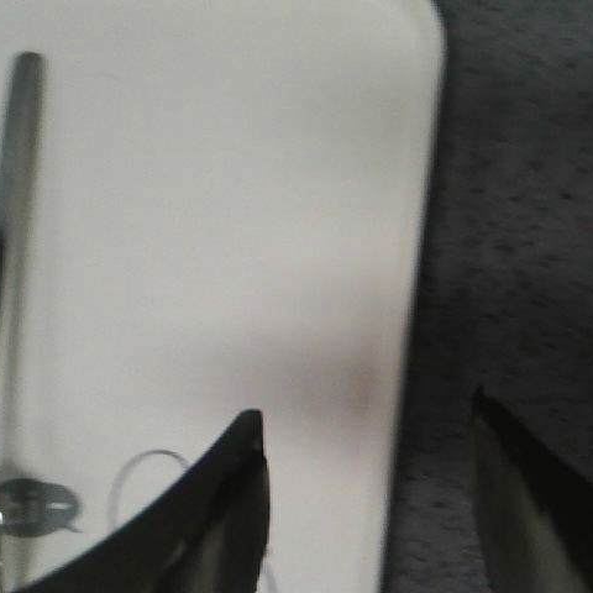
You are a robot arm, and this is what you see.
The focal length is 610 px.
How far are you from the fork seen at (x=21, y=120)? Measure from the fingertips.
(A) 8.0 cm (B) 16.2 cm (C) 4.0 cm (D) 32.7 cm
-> (B) 16.2 cm
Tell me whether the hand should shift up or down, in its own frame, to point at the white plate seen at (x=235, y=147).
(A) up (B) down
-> (A) up
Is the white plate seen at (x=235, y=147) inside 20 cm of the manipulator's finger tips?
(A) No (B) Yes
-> (B) Yes
